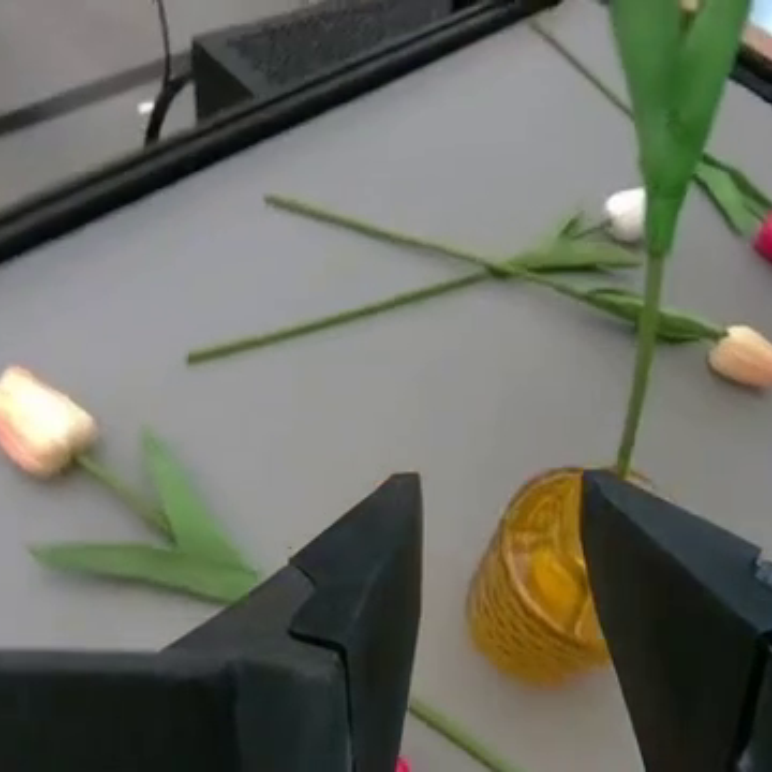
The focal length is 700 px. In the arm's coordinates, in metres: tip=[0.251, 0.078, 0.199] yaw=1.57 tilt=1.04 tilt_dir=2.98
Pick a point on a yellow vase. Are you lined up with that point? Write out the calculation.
Yellow vase: at (541, 569)
Where the gripper would land if lowered straight down: (325, 760)
Gap right in the picture ≈ 0.061 m
Gap up in the picture ≈ 0.049 m
Picture right, in the arm's axes = (cos(yaw), sin(yaw)) = (cos(1.57), sin(1.57)) = (0.001, 1.000)
Picture up, in the arm's axes = (-sin(yaw), cos(yaw)) = (-1.000, 0.001)
Move = gap right × picture right + gap up × picture up = 0.061 × (0.001, 1.000) + 0.049 × (-1.000, 0.001) = (-0.049, 0.061) m
New position = tip + move = (0.251, 0.078) + (-0.049, 0.061) = (0.202, 0.139) m
Length of the move = √((-0.049)² + 0.061²) = 0.078 m
Lined up (within 0.02 m)? 0.078 ≥ 0.02, so no
